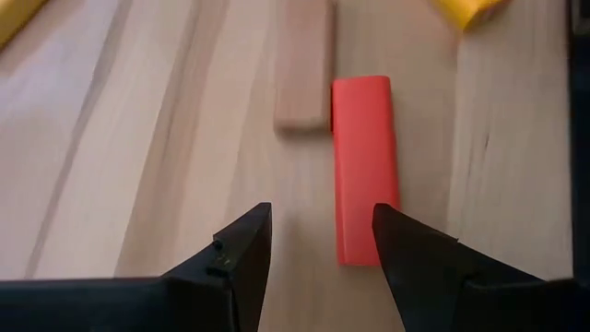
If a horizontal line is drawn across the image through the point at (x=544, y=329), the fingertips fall above it.
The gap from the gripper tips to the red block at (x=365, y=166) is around 0.027 meters.
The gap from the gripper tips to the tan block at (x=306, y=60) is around 0.073 meters.
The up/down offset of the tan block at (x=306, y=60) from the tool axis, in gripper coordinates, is 0.055 meters up.
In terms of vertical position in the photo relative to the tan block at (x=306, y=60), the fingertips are further down.
